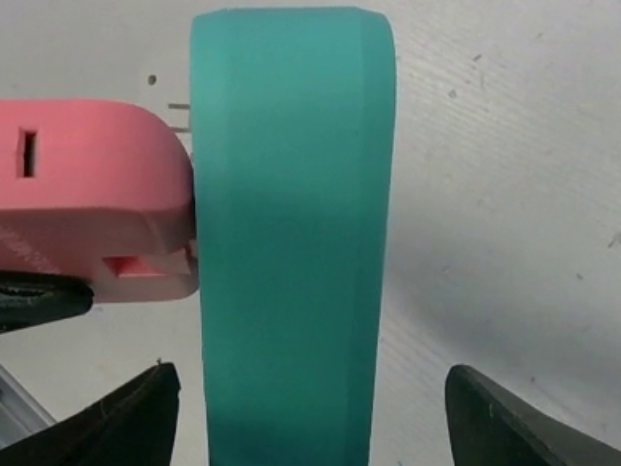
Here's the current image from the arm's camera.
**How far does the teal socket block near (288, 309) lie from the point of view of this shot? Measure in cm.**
10.1 cm

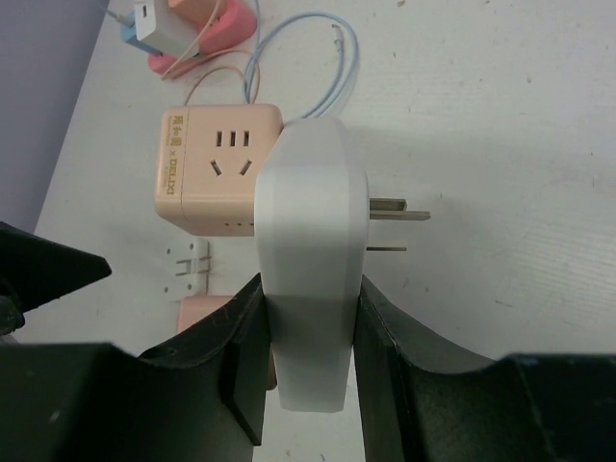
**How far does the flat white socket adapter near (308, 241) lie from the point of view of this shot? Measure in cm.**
10.5 cm

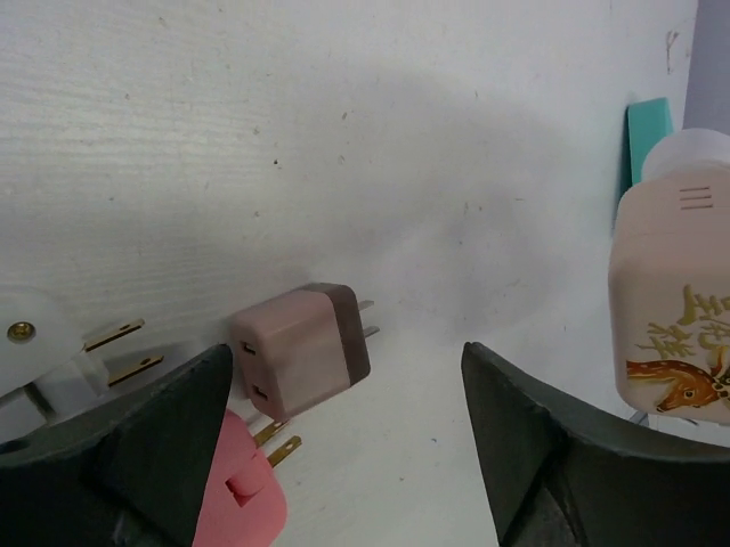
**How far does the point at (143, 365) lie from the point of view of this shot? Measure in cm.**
14.5 cm

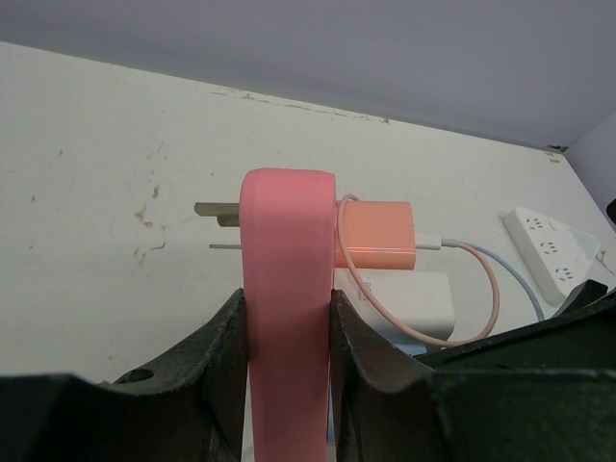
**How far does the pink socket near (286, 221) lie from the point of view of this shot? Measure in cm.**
11.7 cm

